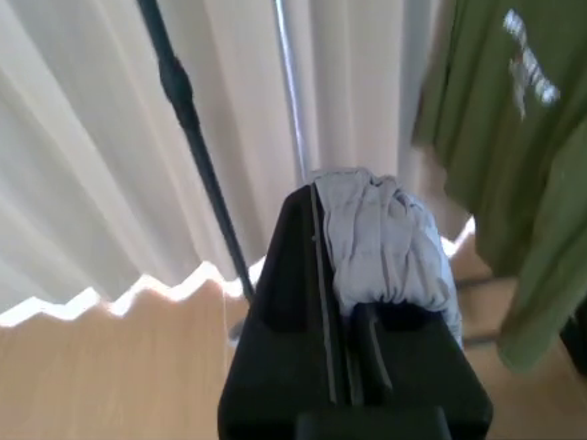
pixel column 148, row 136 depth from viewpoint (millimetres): 904
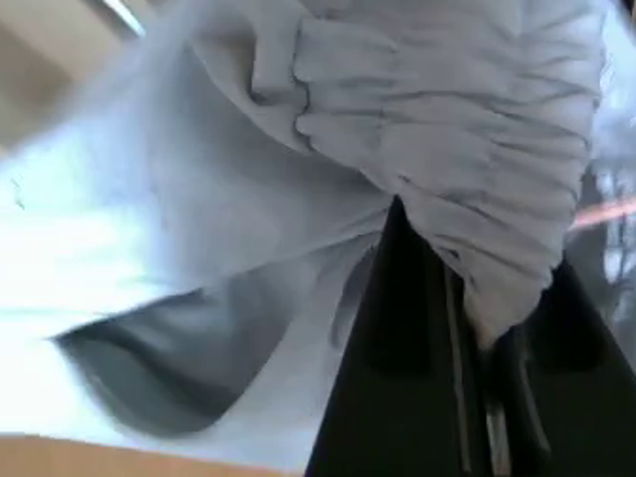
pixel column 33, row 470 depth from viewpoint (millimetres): 1354
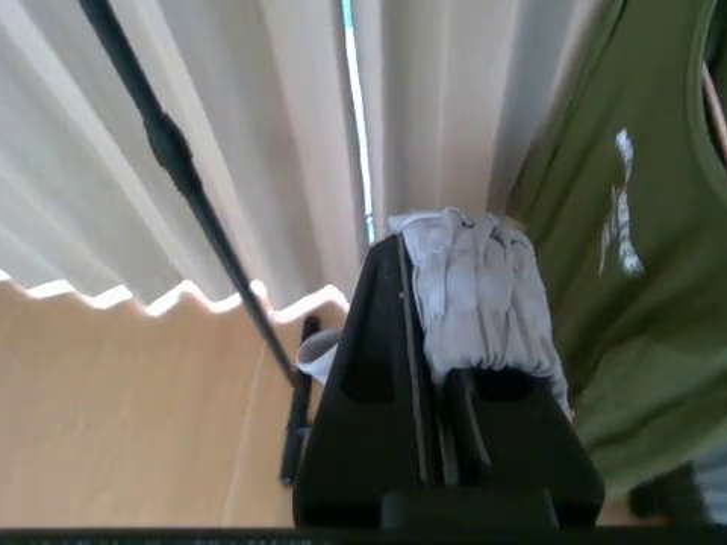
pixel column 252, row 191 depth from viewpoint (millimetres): 918
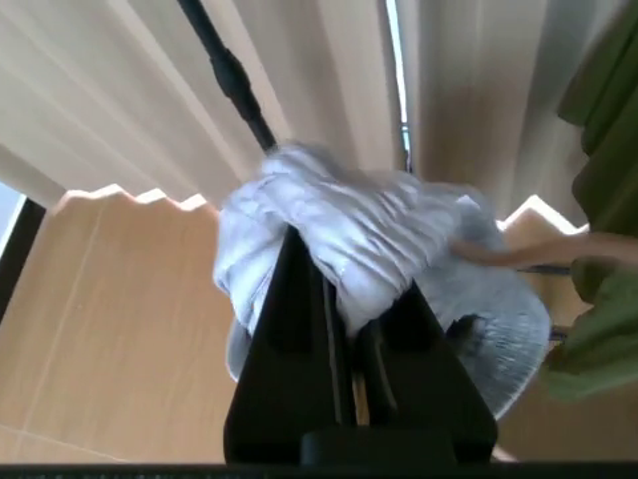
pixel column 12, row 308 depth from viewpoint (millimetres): 1487
